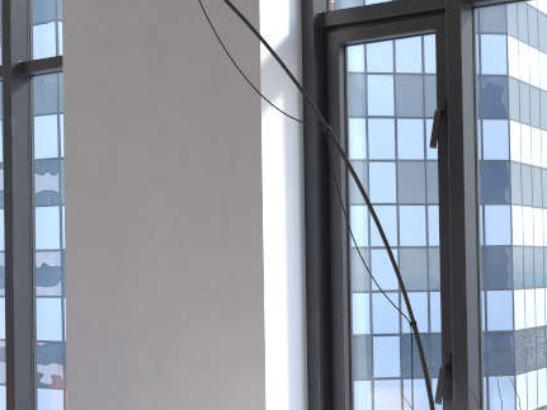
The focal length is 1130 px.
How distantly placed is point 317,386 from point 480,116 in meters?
1.25

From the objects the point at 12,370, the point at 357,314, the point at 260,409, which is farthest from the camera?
the point at 12,370

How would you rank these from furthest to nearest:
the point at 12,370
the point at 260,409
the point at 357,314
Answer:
1. the point at 12,370
2. the point at 357,314
3. the point at 260,409

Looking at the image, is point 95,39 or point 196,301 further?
point 95,39

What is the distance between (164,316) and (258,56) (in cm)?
111

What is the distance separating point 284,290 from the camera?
449 centimetres

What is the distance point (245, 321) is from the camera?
4.38 meters

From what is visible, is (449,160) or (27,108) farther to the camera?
(27,108)

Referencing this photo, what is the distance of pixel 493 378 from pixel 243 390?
957mm

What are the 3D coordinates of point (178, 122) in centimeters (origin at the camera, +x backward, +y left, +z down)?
(-458, 39, -34)

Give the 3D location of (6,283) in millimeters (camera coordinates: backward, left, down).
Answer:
(-5467, 1316, 388)

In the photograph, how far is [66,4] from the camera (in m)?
4.91

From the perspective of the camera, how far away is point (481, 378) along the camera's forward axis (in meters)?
4.39

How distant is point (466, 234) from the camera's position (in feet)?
14.2

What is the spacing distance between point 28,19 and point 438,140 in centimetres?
231

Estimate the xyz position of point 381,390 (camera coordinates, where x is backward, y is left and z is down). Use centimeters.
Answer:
(-459, -44, 75)

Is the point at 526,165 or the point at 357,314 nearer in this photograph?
the point at 526,165

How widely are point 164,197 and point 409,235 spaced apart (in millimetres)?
1001

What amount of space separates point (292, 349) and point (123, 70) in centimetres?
137

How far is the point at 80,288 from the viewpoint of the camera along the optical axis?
480cm

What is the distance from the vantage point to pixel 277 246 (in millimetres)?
4454

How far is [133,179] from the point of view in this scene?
15.4 ft

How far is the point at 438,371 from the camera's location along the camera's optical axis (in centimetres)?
448
